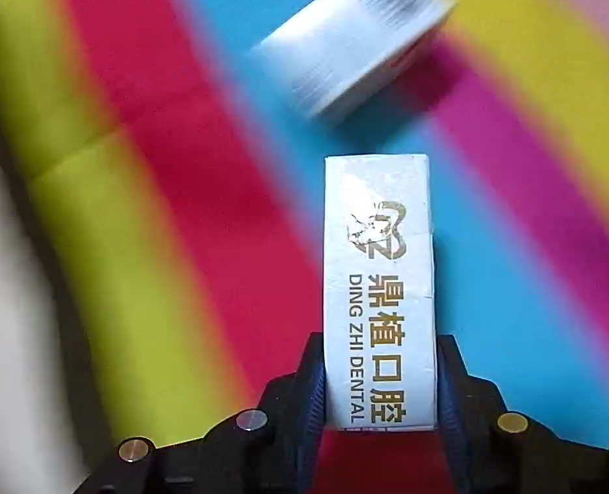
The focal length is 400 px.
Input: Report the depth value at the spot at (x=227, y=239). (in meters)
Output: 0.159 meters
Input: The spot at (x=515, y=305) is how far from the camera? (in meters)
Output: 0.124 meters
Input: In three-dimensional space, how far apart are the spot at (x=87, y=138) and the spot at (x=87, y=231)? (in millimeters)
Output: 43 millimeters
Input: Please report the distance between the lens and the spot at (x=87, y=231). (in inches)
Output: 6.5 inches
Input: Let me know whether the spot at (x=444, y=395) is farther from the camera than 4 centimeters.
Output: Yes
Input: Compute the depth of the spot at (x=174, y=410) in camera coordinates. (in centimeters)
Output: 14.3 centimeters
